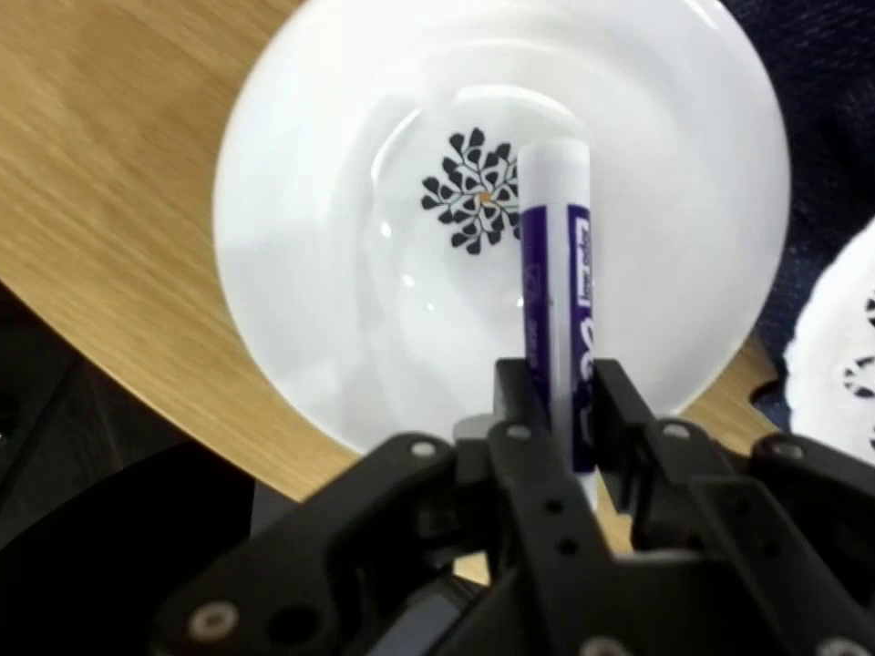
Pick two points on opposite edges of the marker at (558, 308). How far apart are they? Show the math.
Actual size ≈ 1.6 cm
Opposite edges: (523, 309), (591, 308)
Apparent size = √((591 − 523)² + (309 − 308)²) = 68 px
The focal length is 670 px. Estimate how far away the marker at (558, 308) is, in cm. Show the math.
Distance from the camera = focal length × actual size / apparent size = 670 × 1.6 / 68 = 15.8 cm
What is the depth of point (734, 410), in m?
0.249
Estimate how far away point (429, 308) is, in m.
0.205
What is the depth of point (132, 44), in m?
0.205
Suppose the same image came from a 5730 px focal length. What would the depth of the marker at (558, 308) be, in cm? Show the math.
Distance from the camera = focal length × actual size / apparent size = 5730 × 1.6 / 68 = 134.8 cm
